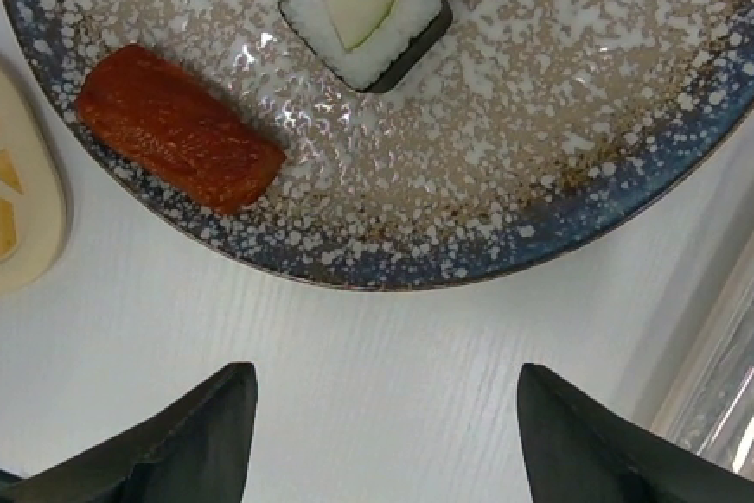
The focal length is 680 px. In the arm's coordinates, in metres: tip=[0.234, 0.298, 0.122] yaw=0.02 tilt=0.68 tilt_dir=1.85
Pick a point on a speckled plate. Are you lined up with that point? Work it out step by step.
Speckled plate: pixel (637, 4)
Going straight down, the gripper lands at: (440, 293)
Gap right in the image ~ 0.061 m
Gap up in the image ~ 0.094 m
Image right, in the arm's axes = (cos(yaw), sin(yaw)) = (cos(0.02), sin(0.02)) = (1.000, 0.020)
Image up, in the arm's axes = (-sin(yaw), cos(yaw)) = (-0.020, 1.000)
Move = gap right * image right + gap up * image up = 0.061 * (1.000, 0.020) + 0.094 * (-0.020, 1.000) = (0.059, 0.095) m
Target = tip + move = (0.234, 0.298) + (0.059, 0.095) = (0.293, 0.393) m
Length of the move = sqrt(0.059**2 + 0.095**2) = 0.112 m
Lined up (within 0.02 m)? 0.112 >= 0.02, so no
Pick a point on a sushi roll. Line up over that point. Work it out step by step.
Sushi roll: pixel (364, 7)
Going straight down, the gripper lands at: (440, 293)
Gap right in the image ~ -0.022 m
Gap up in the image ~ 0.091 m
Image right, in the arm's axes = (cos(yaw), sin(yaw)) = (cos(0.02), sin(0.02)) = (1.000, 0.020)
Image up, in the arm's axes = (-sin(yaw), cos(yaw)) = (-0.020, 1.000)
Move = gap right * image right + gap up * image up = -0.022 * (1.000, 0.020) + 0.091 * (-0.020, 1.000) = (-0.024, 0.091) m
Target = tip + move = (0.234, 0.298) + (-0.024, 0.091) = (0.210, 0.389) m
Length of the move = sqrt((-0.024)**2 + 0.091**2) = 0.094 m
Lined up before the move (within 0.02 m)? 0.094 >= 0.02, so no
